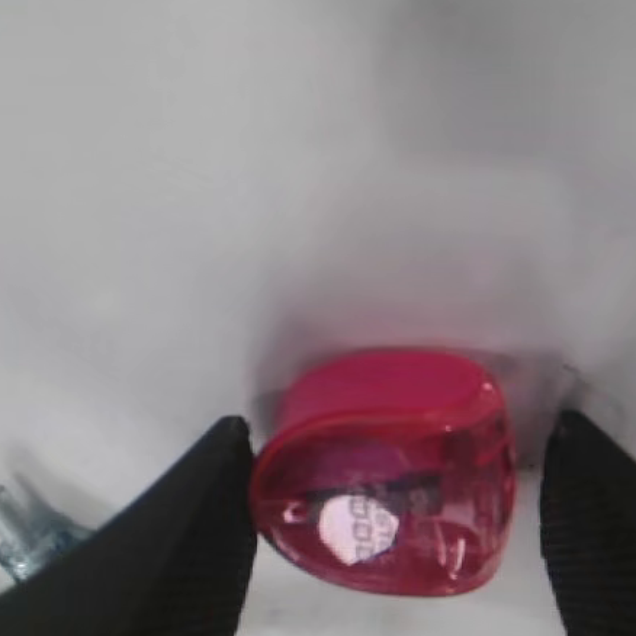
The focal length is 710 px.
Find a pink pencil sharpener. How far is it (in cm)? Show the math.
Pixel: (386, 474)
Edges: (253, 472), (514, 472)
Apparent size = 514 - 253 = 261 px
Actual size ≈ 4.0 cm
Depth = focal length · actual size / apparent size = 710 · 4.0 / 261 = 10.9 cm
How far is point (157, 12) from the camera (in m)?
0.096
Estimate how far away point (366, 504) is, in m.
0.109
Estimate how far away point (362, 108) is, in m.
0.099
